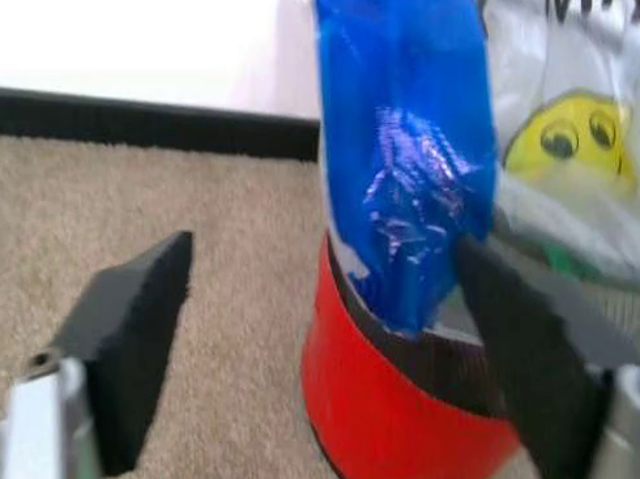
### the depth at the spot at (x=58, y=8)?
approximately 411 mm

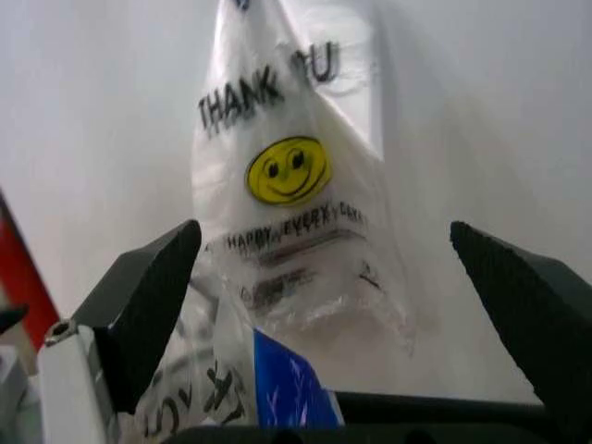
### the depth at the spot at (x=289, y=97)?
approximately 344 mm

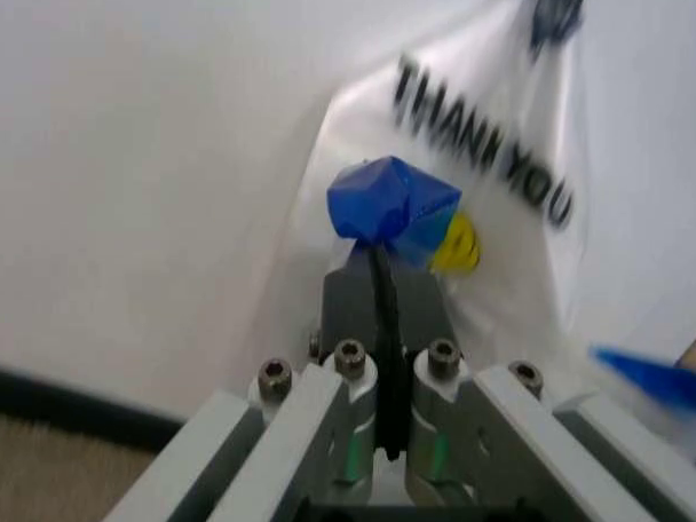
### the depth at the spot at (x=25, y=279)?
approximately 339 mm

